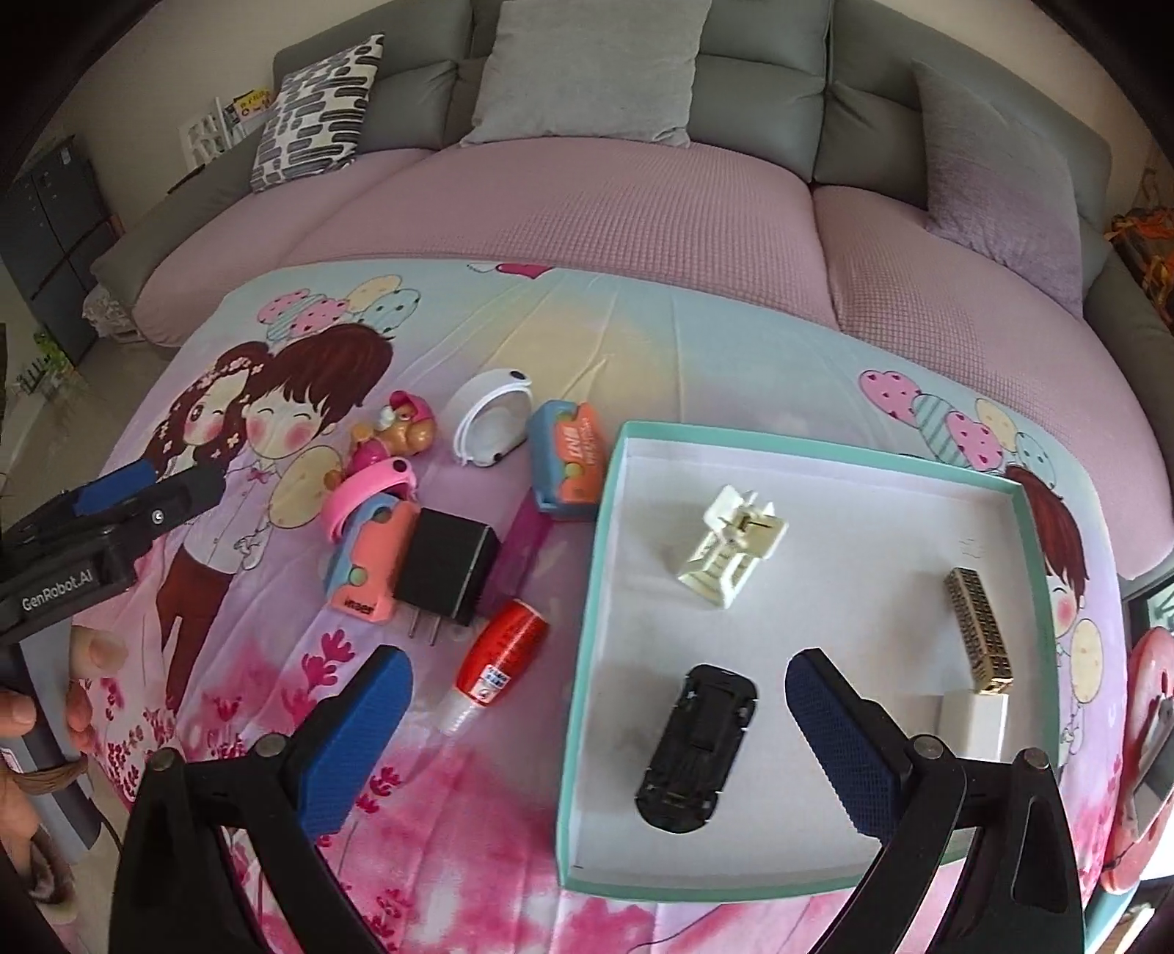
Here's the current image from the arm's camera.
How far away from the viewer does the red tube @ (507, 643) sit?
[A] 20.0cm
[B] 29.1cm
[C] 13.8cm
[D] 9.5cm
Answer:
[A] 20.0cm
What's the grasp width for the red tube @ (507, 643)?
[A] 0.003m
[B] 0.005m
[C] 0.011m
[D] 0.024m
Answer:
[D] 0.024m
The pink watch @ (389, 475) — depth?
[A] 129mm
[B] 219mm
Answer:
[B] 219mm
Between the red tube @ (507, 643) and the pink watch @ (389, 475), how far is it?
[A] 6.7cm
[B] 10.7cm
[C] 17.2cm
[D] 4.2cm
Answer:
[B] 10.7cm
